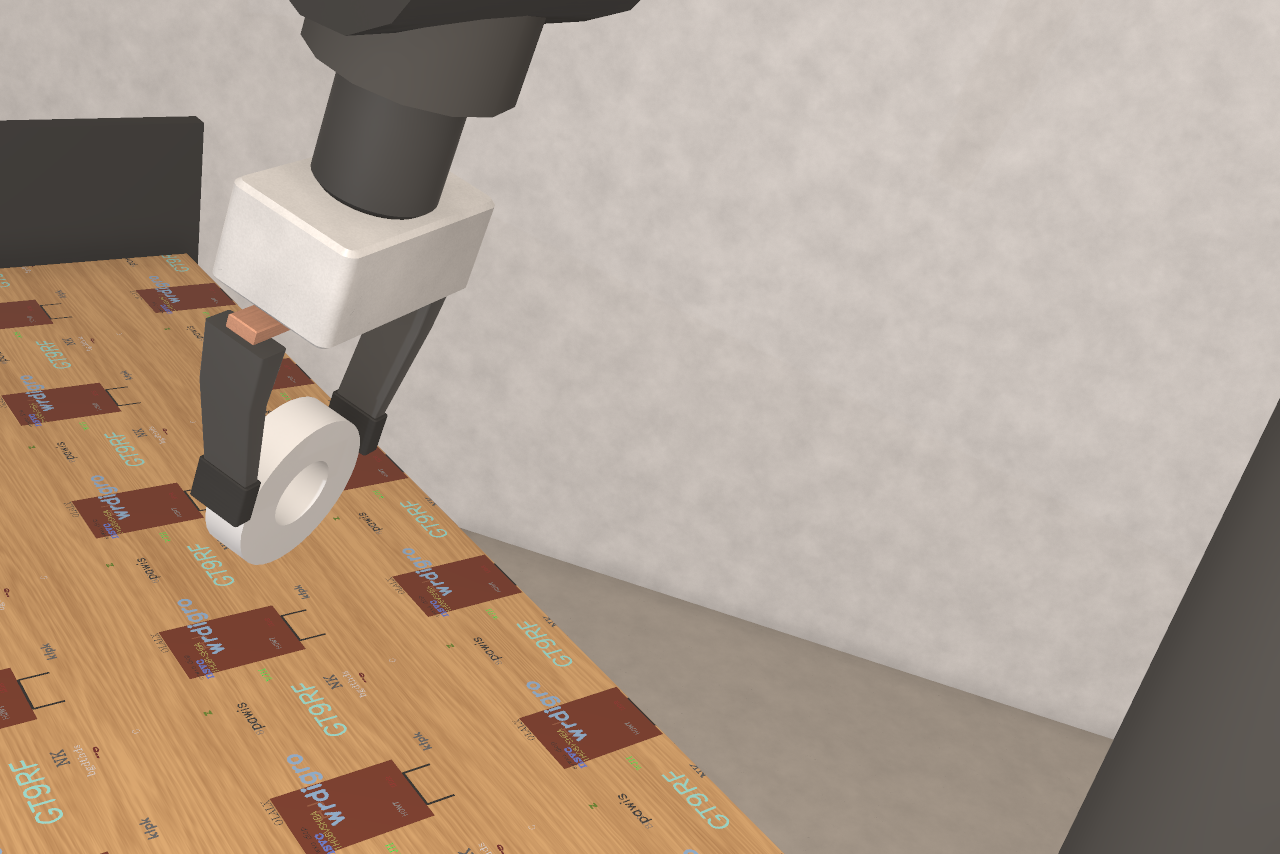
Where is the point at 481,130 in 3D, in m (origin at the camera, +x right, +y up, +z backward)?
(-0.267, 0.500, -2.443)

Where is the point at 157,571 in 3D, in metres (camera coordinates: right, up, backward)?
(-0.324, -0.097, -0.972)

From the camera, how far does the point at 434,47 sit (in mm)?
465

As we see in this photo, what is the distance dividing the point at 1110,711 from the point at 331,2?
237.3 cm

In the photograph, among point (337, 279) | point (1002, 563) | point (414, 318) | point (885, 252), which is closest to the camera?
point (337, 279)

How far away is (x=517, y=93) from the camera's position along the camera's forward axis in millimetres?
503

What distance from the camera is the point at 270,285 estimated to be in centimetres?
50.9

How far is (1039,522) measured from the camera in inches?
95.97

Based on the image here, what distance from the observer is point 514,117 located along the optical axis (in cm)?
241.6

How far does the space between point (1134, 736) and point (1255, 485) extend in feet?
0.237

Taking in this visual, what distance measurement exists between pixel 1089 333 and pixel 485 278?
1.024 metres

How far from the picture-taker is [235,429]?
53.3 cm

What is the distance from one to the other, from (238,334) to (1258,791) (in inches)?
14.00

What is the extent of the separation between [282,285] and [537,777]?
17.48 inches

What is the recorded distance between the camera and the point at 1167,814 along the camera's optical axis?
33.7 cm

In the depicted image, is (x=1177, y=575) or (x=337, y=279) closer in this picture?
(x=337, y=279)

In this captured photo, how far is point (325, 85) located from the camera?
2492mm

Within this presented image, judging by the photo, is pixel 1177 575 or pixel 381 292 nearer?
pixel 381 292

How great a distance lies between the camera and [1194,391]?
7.463 ft

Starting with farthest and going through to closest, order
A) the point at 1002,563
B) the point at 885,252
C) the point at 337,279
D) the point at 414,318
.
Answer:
the point at 1002,563, the point at 885,252, the point at 414,318, the point at 337,279

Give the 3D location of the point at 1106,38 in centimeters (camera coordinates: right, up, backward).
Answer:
(67.8, 56.5, -210.6)

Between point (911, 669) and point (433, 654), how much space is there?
181.2 cm

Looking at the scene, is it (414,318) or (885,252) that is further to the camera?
(885,252)
